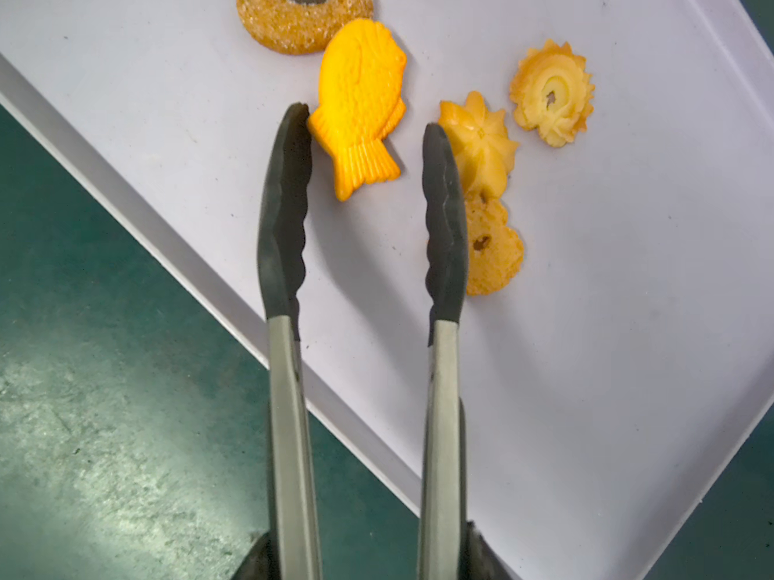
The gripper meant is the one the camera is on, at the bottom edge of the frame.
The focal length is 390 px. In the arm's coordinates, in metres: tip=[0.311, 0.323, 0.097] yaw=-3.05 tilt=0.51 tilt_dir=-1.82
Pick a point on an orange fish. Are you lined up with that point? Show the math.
Orange fish: at (360, 110)
Where the gripper would land: (333, 461)
Gap right in the picture ≈ 0.007 m
Gap up in the picture ≈ 0.136 m
Picture right, in the arm's axes = (cos(yaw), sin(yaw)) = (cos(-3.05), sin(-3.05)) = (-0.996, -0.091)
Picture up, in the arm's axes = (-sin(yaw), cos(yaw)) = (0.091, -0.996)
Move = gap right * picture right + gap up * picture up = 0.007 * (-0.996, -0.091) + 0.136 * (0.091, -0.996) = (0.005, -0.136) m
Target = tip + move = (0.311, 0.323) + (0.005, -0.136) = (0.316, 0.187) m
Length of the move = sqrt(0.005^2 + (-0.136)^2) = 0.136 m
Lined up (within 0.02 m)? 0.136 >= 0.02, so no
